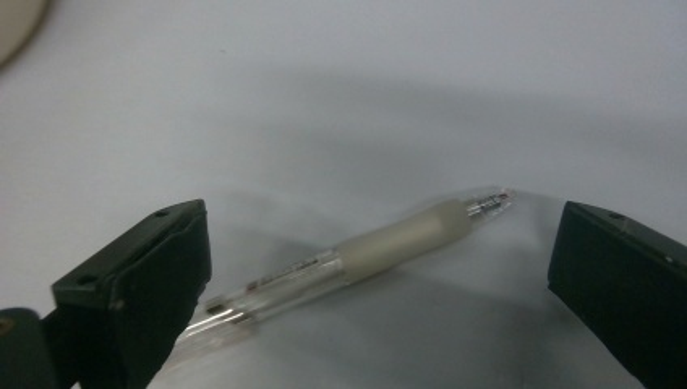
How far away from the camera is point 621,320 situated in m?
0.069

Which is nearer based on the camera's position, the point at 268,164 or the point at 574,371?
the point at 574,371

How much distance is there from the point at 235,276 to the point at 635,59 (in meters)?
0.151

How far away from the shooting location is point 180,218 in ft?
0.260

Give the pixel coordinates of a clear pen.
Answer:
(357, 256)

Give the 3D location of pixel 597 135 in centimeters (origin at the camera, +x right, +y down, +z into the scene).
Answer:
(8.1, -1.9, 11.1)

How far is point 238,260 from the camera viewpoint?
0.119 meters

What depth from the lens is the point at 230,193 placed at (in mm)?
126

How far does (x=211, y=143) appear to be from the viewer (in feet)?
0.439

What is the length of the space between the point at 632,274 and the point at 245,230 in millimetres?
104

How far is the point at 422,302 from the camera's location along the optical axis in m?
0.106

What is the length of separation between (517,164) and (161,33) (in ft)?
0.509

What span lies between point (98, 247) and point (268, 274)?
0.222 feet

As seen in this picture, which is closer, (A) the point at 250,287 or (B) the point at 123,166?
(A) the point at 250,287

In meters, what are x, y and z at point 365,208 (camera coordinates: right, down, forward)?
(0.007, 0.005, 0.117)

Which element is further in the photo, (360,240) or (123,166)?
(123,166)

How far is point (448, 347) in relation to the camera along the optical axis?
0.101 metres

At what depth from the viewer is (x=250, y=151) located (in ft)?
0.426
